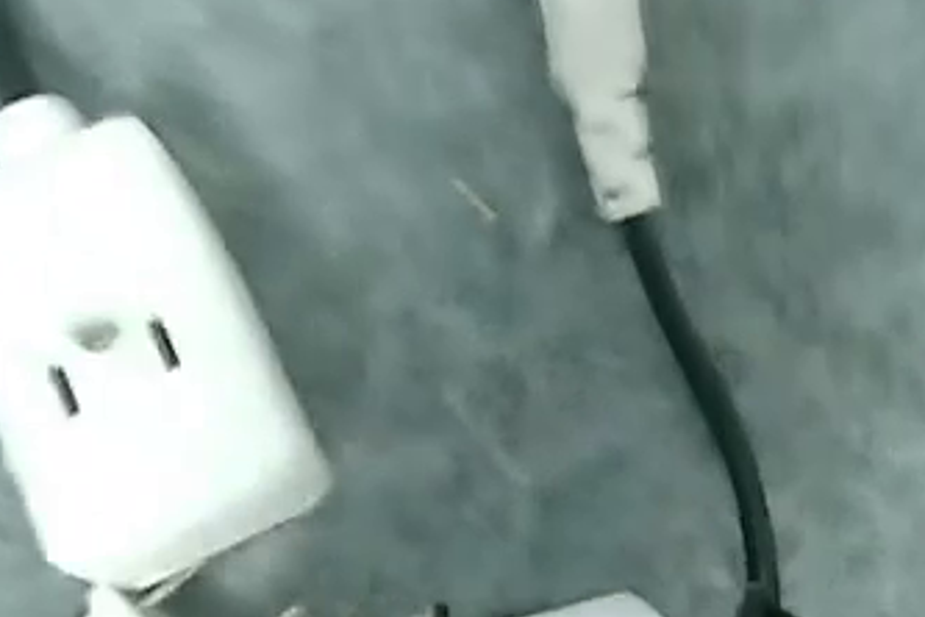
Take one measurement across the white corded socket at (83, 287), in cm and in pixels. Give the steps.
Actual size ≈ 6.5 cm
Edges: (2, 108), (208, 558)
Size in pixels = √((208 - 2)² + (558 - 108)²) = 495 px
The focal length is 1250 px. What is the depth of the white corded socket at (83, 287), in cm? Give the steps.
Depth = focal length × actual size / size in pixels = 1250 × 6.5 / 495 = 16.4 cm
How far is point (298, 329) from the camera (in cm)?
18.9
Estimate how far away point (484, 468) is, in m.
0.189
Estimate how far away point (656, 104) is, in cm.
19.6
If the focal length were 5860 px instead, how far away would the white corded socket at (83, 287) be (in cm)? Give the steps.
Depth = focal length × actual size / size in pixels = 5860 × 6.5 / 495 = 76.9 cm
